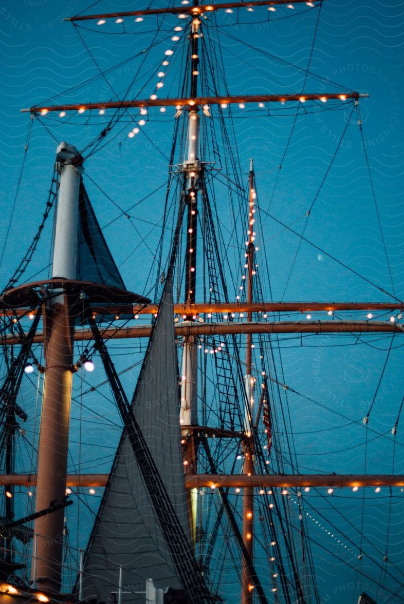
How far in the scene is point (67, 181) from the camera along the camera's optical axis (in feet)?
39.9

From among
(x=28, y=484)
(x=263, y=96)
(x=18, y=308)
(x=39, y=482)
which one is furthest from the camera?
(x=263, y=96)

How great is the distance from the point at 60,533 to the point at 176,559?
162cm

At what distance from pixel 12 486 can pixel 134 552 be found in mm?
5852

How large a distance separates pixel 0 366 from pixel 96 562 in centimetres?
375

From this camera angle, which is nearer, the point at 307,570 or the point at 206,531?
the point at 206,531

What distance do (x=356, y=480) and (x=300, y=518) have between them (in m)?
2.83

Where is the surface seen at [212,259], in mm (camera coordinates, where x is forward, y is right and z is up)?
(19365, 209, 834)

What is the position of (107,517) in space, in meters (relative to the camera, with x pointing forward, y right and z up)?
(11.64, -1.13, -2.57)

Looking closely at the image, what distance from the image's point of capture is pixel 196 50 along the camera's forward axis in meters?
20.7

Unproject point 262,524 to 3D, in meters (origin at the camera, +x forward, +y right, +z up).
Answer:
(21.62, 1.34, -4.93)

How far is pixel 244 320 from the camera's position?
19270 millimetres

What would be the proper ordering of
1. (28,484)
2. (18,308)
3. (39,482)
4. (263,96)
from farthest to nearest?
(263,96), (28,484), (18,308), (39,482)

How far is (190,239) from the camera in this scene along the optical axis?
1904 centimetres

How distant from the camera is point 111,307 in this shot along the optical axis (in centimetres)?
1302

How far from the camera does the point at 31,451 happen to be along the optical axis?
63.9ft

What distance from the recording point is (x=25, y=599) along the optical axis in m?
7.61

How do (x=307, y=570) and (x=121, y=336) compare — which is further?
(x=307, y=570)

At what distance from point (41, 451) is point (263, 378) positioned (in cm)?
1275

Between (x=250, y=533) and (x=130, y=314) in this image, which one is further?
(x=250, y=533)

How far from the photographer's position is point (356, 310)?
1968cm

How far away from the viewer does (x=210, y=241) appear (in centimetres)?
1932

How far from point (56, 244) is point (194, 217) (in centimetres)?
736
